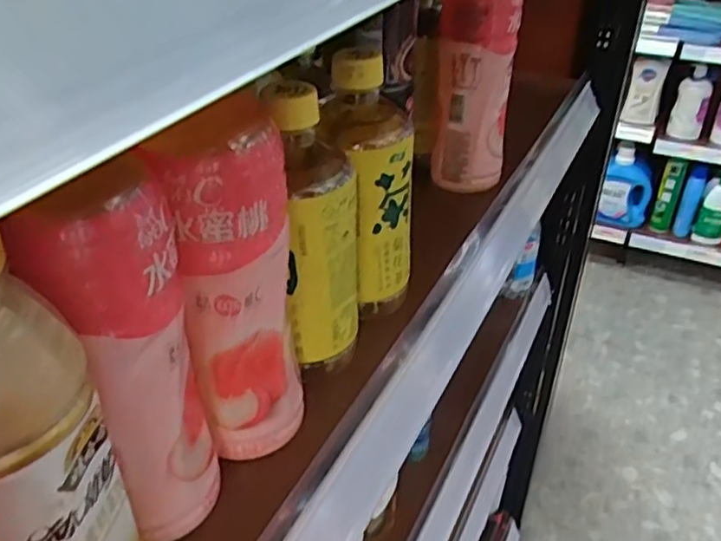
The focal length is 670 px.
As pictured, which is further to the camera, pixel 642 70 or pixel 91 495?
pixel 642 70

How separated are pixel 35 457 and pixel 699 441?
183.8 centimetres

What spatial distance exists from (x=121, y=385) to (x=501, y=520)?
1.181 m

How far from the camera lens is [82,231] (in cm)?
23.8

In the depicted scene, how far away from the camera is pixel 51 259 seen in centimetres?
23.3

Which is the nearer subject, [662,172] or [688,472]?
[688,472]

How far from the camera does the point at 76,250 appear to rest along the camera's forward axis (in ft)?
0.779

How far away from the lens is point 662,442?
1723mm

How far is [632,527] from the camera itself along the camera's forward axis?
150.1cm

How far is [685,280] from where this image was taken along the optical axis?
2.118 m

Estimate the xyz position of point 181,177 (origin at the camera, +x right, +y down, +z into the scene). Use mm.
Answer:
(-72, -38, 271)

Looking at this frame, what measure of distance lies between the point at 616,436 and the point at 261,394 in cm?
159.1

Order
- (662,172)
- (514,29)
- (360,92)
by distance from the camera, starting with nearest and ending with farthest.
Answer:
(360,92) → (514,29) → (662,172)

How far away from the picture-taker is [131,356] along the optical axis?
257 mm

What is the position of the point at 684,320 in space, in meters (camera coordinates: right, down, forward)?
(0.945, 0.145, 1.992)

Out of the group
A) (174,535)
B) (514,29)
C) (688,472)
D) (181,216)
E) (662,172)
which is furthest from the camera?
(662,172)

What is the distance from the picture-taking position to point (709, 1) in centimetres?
176.6

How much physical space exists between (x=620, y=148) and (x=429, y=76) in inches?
61.35

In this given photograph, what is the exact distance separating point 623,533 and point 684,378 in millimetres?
559

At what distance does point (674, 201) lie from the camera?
2.066 meters

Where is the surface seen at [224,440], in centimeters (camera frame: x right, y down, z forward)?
(-7.1, 8.9, 35.1)

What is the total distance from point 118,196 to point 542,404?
1231mm

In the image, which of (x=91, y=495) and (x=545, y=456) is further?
(x=545, y=456)
